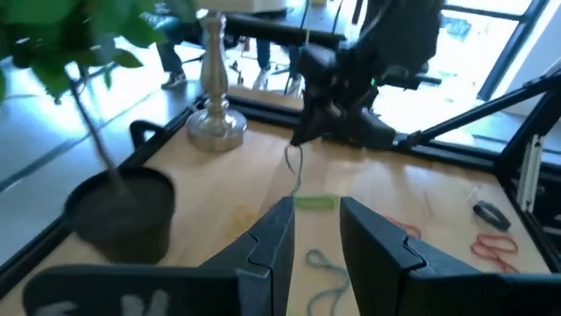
In this photo, does point column 365, row 164 lie less than 1 foot from the point the shot was taken from? True or false?
Answer:
false
Say how far point column 1, row 135 is from point column 41, row 264. A rough figure will do. Tell me briefly.
Answer:
Best guess: 7 feet.
Depth to point column 508, row 60, please. A rough figure will do. Answer in a sentence.
Answer:
I'd say 10 feet.
Between point column 41, row 264 and point column 2, row 183, which is at greater depth? Answer in a sentence.
Answer:
Point column 2, row 183 is further.
Would you say point column 435, row 199 sits under 3 feet away from the camera? True or false?
Answer:
true
Give me the depth of point column 1, row 135. A rough figure will do. Tell me briefly.
Answer:
Somewhere near 6 feet.
How far apart, point to point, are point column 508, row 60 and point column 42, row 163? A rough figure will do. Answer in a sentence.
Answer:
It comes to 14 feet.
